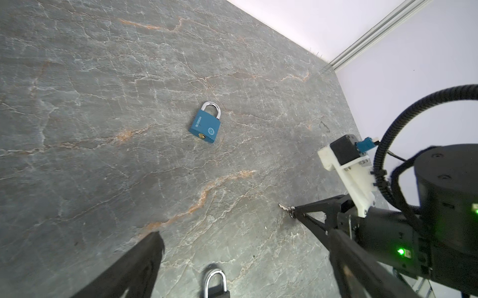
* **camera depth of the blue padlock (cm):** 23.8
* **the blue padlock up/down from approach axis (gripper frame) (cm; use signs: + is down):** -0.4
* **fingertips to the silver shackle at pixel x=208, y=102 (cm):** 21.1
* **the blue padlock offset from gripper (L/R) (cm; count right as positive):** -5.0
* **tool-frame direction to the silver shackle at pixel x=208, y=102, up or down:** up
